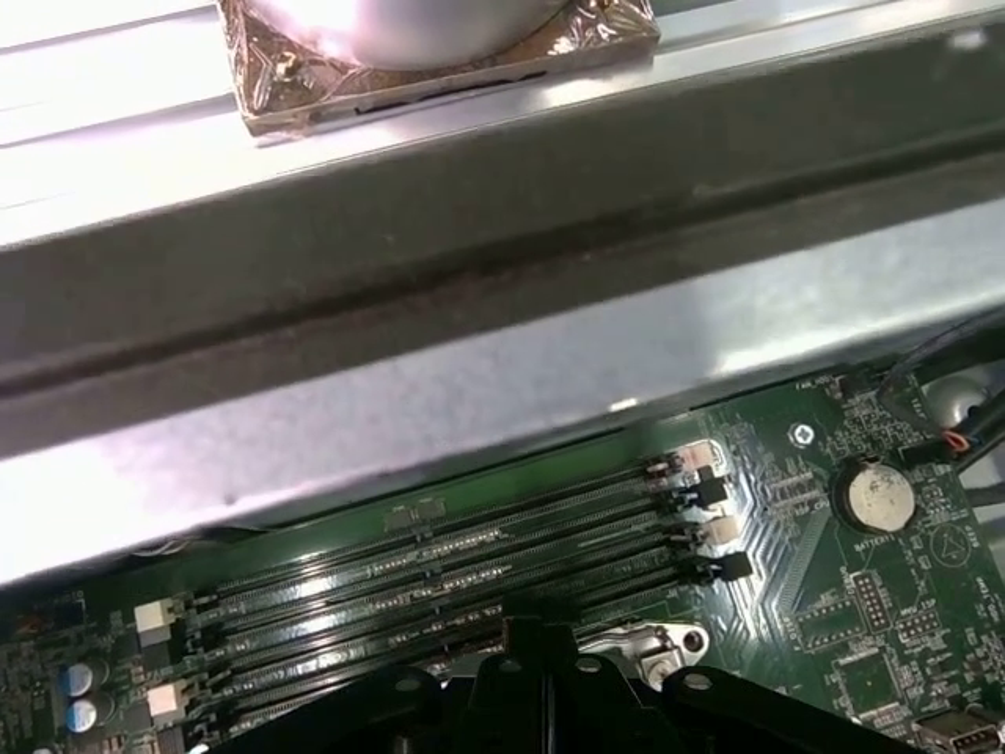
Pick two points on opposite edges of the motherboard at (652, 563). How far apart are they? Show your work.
Physical size ≈ 25.0 cm
Opposite edges: (153, 563), (993, 563)
Size in pixels = 993 - 153 = 840 px
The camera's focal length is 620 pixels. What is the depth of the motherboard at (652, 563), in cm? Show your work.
Depth = focal length · physical size / size in pixels = 620 · 25.0 / 840 = 18.5 cm
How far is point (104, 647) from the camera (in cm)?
17.2
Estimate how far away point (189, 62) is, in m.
0.238
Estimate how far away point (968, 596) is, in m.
0.184
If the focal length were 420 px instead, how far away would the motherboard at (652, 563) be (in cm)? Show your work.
Depth = focal length · physical size / size in pixels = 420 · 25.0 / 840 = 12.5 cm
